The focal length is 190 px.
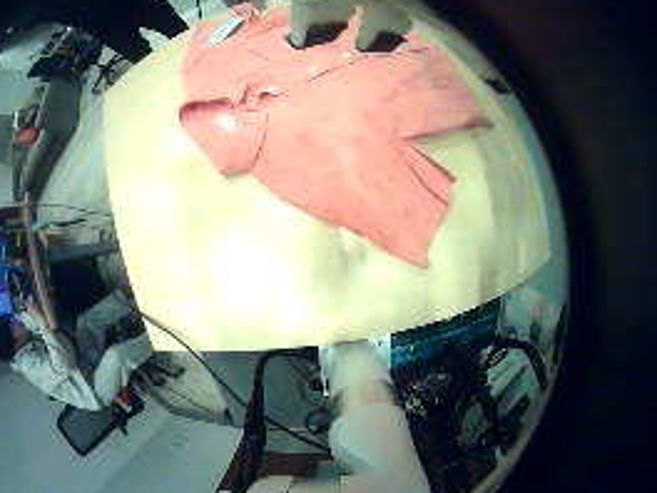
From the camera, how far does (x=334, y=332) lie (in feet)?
0.937

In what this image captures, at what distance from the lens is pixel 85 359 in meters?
0.290

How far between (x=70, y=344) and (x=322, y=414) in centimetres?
131.9

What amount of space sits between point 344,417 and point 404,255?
0.686 feet

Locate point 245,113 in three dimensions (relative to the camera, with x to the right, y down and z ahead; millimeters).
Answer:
(-102, -213, 243)

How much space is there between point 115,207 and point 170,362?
4.851ft

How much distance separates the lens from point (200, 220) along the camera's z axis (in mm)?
250

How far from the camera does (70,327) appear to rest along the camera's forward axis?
38.0 centimetres

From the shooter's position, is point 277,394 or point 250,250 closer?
point 250,250

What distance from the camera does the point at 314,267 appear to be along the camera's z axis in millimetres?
275

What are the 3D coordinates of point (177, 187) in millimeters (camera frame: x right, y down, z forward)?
(-238, -114, 242)

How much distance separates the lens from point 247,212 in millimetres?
259

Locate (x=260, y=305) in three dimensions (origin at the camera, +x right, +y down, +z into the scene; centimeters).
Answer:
(-10.2, 9.2, 27.0)

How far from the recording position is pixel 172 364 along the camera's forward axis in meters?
0.928

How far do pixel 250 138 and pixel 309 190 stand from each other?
0.377 ft

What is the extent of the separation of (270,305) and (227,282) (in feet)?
0.258

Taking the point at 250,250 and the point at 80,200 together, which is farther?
the point at 80,200

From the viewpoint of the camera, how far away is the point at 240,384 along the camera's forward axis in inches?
17.80

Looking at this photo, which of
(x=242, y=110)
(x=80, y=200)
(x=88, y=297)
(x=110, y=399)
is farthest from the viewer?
(x=80, y=200)

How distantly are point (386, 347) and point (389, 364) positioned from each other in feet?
0.140

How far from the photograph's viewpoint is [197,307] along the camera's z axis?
257 mm

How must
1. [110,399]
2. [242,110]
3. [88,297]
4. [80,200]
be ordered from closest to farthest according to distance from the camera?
[242,110] → [110,399] → [88,297] → [80,200]

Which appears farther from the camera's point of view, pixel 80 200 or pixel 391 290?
pixel 80 200
